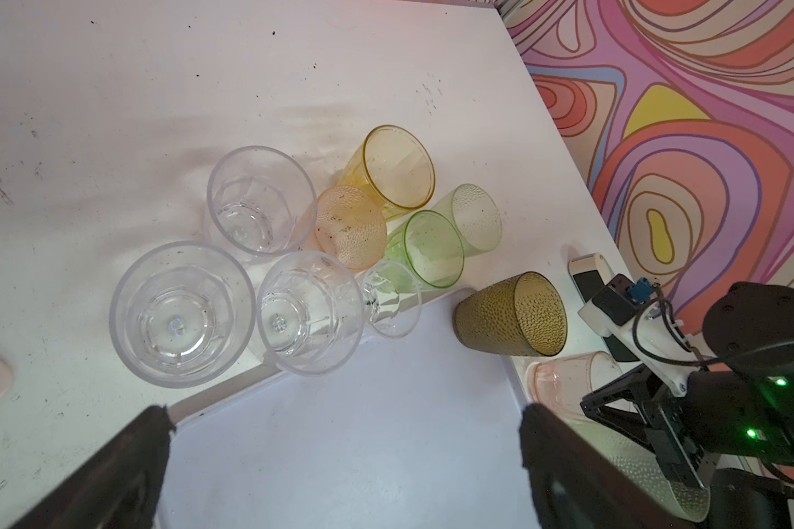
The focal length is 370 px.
Image-frame vertical shift to point the jaws at the tray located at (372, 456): down
claw tip to the amber tumbler located at (512, 319) distance (meters): 0.305
the tray distance along gripper axis (meters): 0.149
lateral gap from the jaws to the tray (meters): right 0.028
